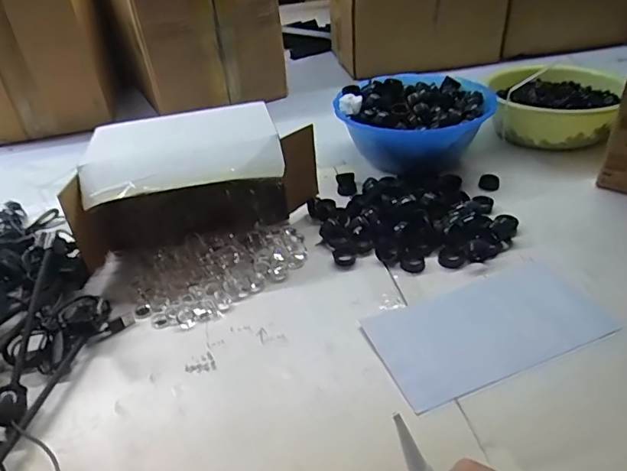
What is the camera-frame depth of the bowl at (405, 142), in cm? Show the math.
Opposite edges: (335, 113), (498, 104)
Actual size across the view: about 26.3 cm
Size in the image = sqrt((498 - 335)^2 + (113 - 104)^2) = 163 px
Focal length: about 480 px
Depth = focal length * actual size / size in the image = 480 * 26.3 / 163 = 77.4 cm
